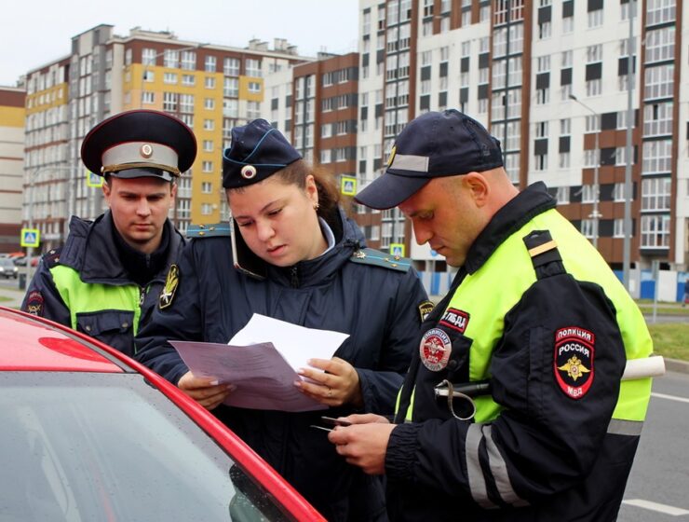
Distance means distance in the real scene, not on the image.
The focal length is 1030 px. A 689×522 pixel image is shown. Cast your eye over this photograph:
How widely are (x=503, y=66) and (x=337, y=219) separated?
63939 millimetres

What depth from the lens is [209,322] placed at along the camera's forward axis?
2869 mm

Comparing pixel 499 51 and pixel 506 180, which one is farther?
pixel 499 51

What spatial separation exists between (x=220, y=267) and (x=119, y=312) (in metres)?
0.76

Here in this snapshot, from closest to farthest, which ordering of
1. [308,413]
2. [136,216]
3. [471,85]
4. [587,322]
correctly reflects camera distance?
[587,322], [308,413], [136,216], [471,85]

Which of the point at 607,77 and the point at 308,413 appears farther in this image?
the point at 607,77

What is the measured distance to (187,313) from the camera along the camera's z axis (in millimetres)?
2881

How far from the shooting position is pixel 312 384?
8.48 ft

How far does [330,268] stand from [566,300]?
0.92 meters

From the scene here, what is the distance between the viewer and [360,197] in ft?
8.00

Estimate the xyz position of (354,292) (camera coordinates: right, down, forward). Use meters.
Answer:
(0.03, 0.09, 2.84)

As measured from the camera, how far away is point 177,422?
2.12 m

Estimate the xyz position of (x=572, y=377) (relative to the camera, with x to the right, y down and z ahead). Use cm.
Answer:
(45, 23, 203)

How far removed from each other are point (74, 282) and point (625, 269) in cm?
2740

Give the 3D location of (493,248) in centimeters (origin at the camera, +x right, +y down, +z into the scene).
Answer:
(32, -3, 224)

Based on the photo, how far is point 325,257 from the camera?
2.84 m

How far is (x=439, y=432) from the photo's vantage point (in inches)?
86.0

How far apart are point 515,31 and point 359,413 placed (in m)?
64.0

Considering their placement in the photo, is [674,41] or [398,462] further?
[674,41]

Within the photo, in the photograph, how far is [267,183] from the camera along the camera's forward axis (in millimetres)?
2738

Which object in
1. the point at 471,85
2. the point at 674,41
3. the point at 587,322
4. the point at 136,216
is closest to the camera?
the point at 587,322

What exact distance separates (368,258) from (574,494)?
3.25 feet

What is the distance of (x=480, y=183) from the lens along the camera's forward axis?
7.46 feet
